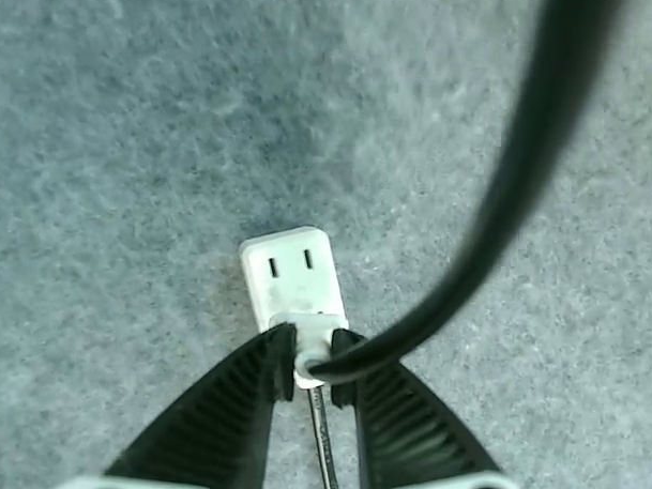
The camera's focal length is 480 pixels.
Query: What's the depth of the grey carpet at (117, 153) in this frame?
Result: Depth: 15.7 centimetres.
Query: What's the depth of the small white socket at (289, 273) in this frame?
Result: Depth: 16.1 centimetres.
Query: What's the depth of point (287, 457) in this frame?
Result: Depth: 18.1 centimetres.
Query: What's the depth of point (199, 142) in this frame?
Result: Depth: 16.4 centimetres.
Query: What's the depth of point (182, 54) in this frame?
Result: Depth: 16.0 centimetres.
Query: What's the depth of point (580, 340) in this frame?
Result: Depth: 21.7 centimetres.
